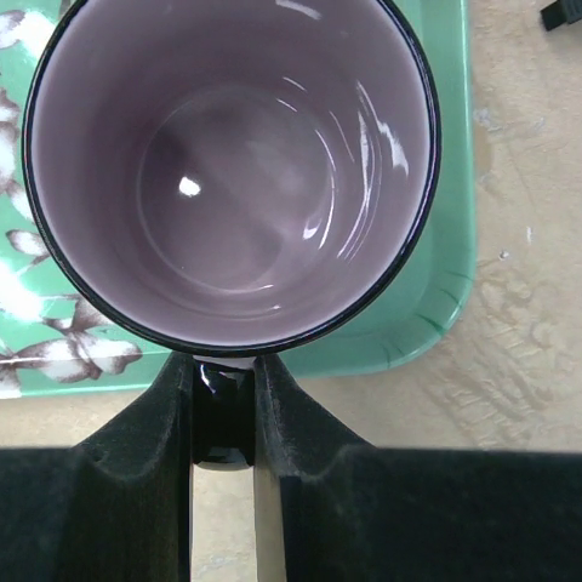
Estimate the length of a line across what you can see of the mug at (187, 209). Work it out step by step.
Real span ≈ 8.5 cm
Opposite edges: (33, 209), (429, 209)
Span in the image = 429 - 33 = 396 px
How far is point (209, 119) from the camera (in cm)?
14.7
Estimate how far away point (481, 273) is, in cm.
21.8
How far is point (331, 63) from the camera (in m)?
0.128
